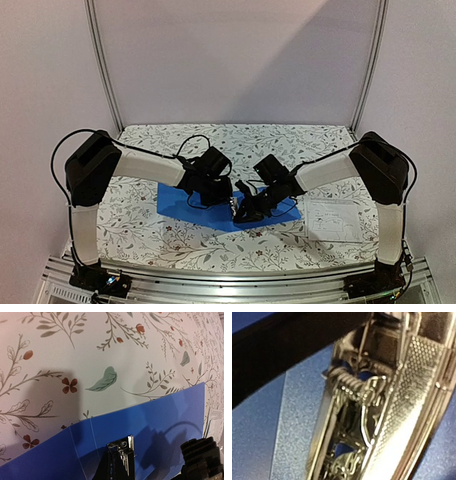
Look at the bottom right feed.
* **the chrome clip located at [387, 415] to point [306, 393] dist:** 35 millimeters.
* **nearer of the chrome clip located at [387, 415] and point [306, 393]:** The chrome clip located at [387, 415].
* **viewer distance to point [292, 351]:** 49 millimeters.
